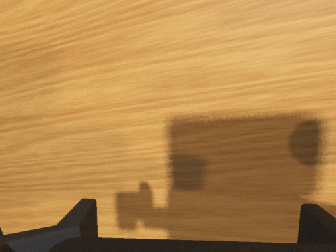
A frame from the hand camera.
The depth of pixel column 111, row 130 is 0.197 m.
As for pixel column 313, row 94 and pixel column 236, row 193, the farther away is pixel column 236, row 193.
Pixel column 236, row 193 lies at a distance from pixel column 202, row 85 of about 0.073 m.
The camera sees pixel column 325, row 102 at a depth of 0.149 m.
